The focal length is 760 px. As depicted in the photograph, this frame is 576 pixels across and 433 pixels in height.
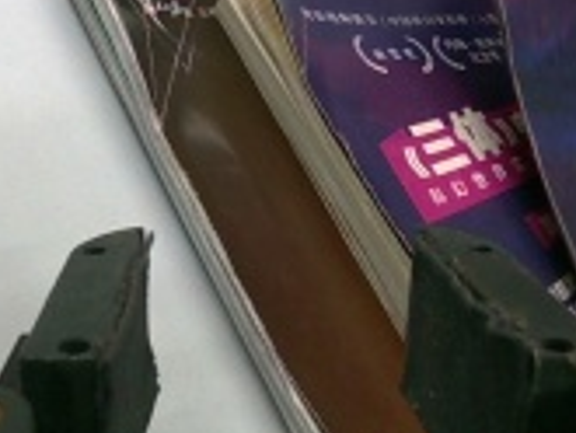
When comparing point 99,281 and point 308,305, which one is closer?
point 99,281

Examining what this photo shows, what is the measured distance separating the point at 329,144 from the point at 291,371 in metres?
0.06

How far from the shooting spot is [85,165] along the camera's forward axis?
17.0 cm

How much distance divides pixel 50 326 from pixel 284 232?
10.4 centimetres

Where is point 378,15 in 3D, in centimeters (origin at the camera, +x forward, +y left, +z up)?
(22.6, -2.6, 5.8)

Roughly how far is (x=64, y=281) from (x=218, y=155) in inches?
3.87

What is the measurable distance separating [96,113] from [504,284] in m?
0.12

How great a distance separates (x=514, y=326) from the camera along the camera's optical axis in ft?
0.26

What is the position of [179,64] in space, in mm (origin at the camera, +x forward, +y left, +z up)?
(193, 28, 39)

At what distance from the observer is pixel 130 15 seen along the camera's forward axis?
0.19 meters

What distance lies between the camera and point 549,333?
0.253 feet

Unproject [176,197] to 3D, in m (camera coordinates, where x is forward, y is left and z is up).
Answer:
(0.171, 0.026, 0.004)

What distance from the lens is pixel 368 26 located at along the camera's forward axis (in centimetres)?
22.0

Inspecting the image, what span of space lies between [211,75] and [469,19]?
0.10 m

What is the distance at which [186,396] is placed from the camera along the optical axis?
14.9 centimetres

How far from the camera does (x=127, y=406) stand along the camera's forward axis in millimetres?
80

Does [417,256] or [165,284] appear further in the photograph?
[165,284]

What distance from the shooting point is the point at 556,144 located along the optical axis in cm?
20.8

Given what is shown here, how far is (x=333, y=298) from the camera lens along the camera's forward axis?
0.17 meters

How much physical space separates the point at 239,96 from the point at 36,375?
0.14 m
